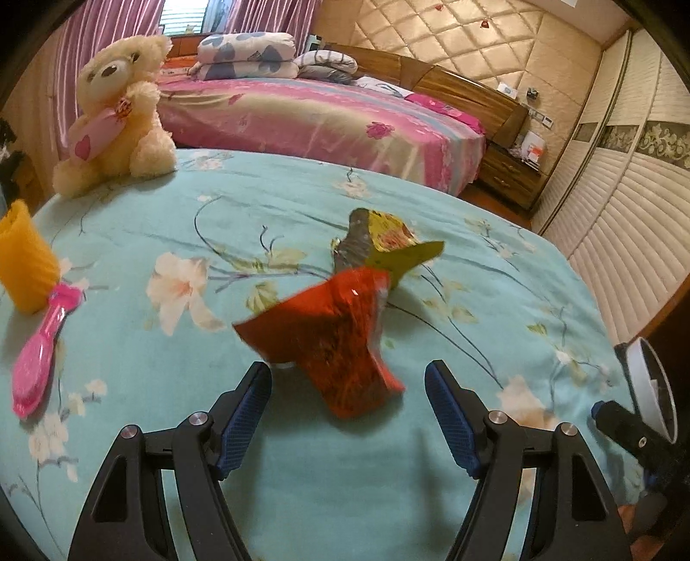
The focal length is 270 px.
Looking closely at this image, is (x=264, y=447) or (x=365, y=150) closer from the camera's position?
(x=264, y=447)

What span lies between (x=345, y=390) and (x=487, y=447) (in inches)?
2.60

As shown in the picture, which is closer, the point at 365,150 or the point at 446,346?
the point at 446,346

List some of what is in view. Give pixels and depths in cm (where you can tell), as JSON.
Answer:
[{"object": "white-rimmed trash bin", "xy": [651, 389]}, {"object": "turquoise floral bedspread", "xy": [181, 354], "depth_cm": 12.2}, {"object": "crumpled red snack wrapper", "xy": [332, 341], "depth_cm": 11.0}, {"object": "pink bed", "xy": [311, 117], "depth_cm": 57.7}, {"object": "cream teddy bear", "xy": [117, 112]}, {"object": "pink hairbrush", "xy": [43, 341]}]

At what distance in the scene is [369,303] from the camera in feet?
0.363

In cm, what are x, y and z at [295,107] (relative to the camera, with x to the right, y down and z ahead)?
(-14.4, -51.0, 58.9)

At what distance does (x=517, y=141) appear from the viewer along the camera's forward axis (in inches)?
63.53

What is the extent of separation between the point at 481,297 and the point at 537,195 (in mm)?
2258

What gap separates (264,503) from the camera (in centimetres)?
8.7

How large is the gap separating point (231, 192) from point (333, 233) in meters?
0.112

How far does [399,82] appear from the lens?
5.652 feet

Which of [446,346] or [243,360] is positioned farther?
[446,346]

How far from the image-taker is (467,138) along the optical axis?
3.160 feet

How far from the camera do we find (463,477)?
0.109 metres

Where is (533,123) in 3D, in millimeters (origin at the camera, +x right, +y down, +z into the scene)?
(1514, -1420, 1470)

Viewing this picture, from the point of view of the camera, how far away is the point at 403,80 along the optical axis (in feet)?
5.579

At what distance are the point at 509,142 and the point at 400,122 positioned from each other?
169.5 cm

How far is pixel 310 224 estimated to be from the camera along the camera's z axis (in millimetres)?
218
